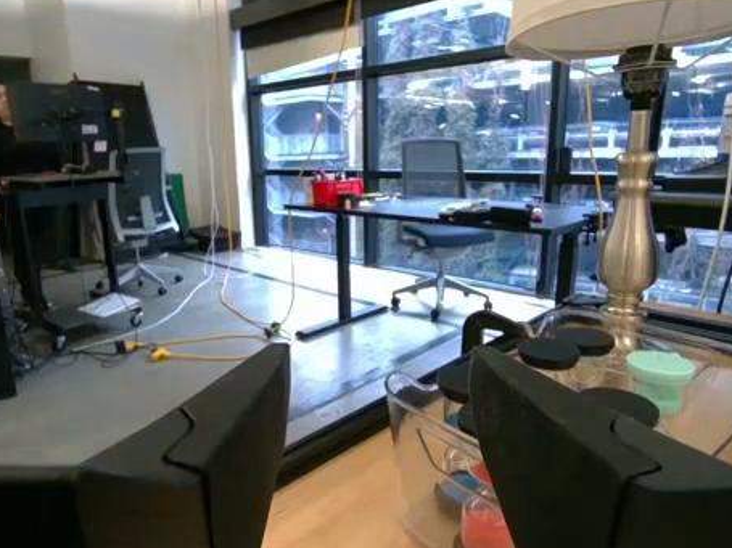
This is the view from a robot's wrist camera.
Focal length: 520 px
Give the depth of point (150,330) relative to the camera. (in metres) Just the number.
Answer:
3.12
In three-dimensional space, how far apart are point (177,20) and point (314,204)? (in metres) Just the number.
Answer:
3.06
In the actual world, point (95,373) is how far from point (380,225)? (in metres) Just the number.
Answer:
2.54
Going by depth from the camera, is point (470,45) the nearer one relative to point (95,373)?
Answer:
no
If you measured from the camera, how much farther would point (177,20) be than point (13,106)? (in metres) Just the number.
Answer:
2.18
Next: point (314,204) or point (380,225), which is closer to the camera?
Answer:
point (314,204)
